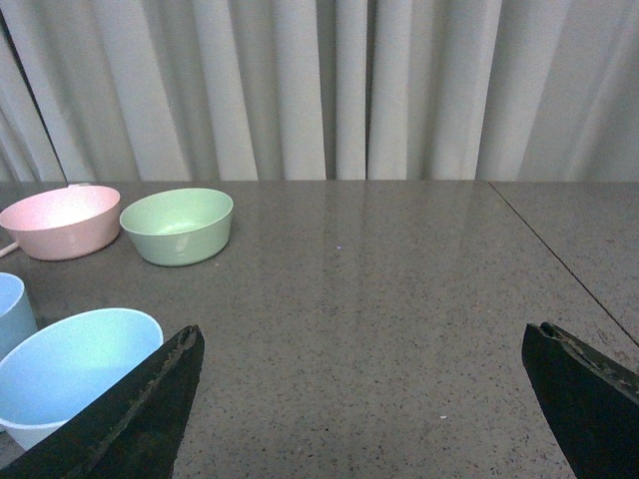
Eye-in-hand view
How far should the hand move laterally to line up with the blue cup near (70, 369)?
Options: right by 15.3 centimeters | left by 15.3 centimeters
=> left by 15.3 centimeters
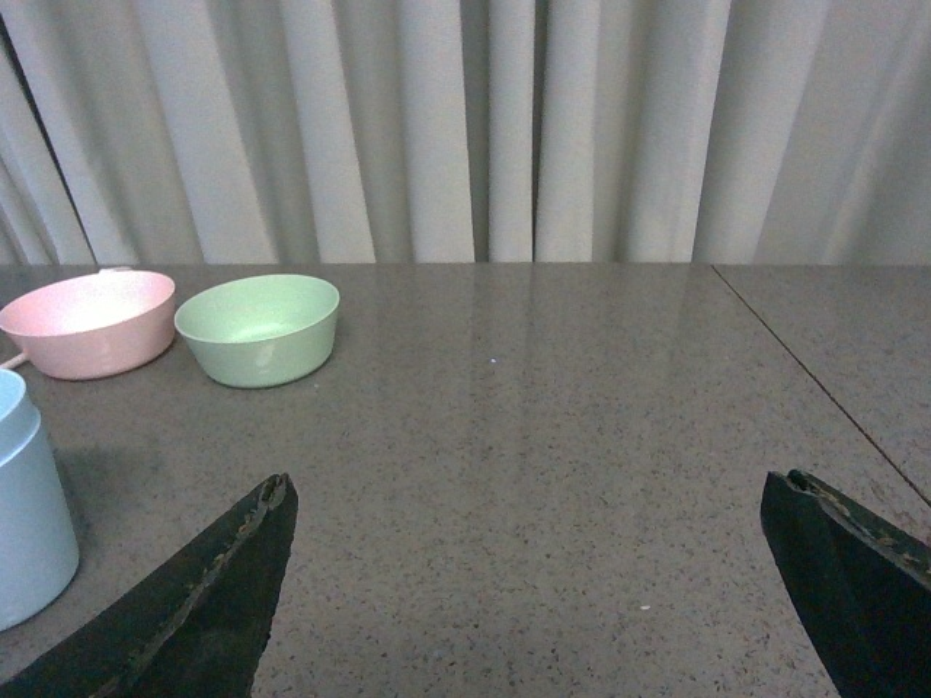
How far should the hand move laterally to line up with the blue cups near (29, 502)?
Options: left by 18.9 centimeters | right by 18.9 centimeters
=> left by 18.9 centimeters
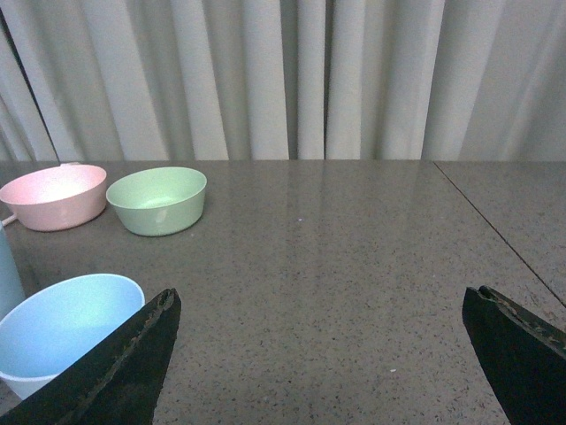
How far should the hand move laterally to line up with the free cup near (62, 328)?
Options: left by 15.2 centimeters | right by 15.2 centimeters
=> left by 15.2 centimeters
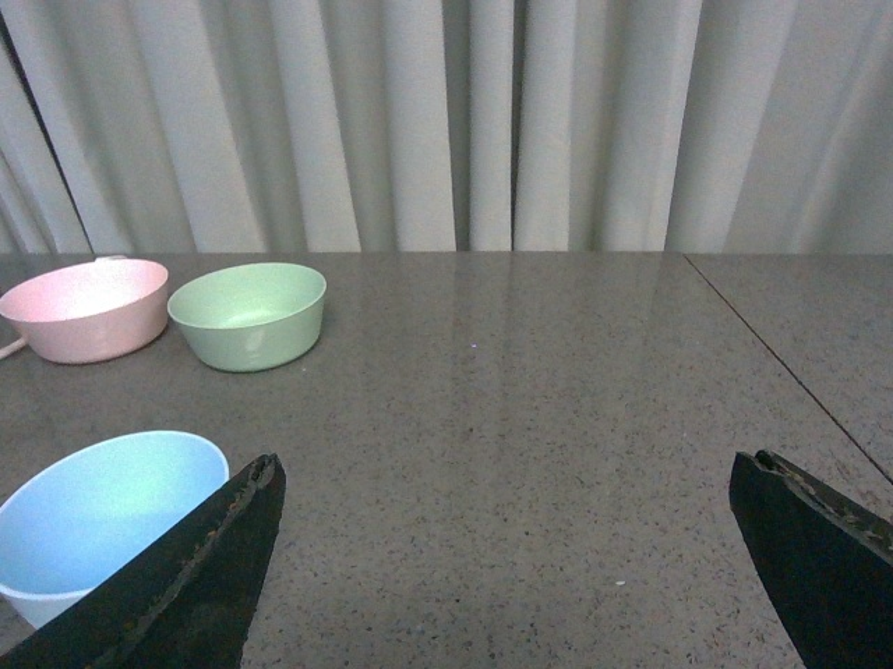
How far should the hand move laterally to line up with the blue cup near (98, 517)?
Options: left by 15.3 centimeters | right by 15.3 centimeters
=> left by 15.3 centimeters
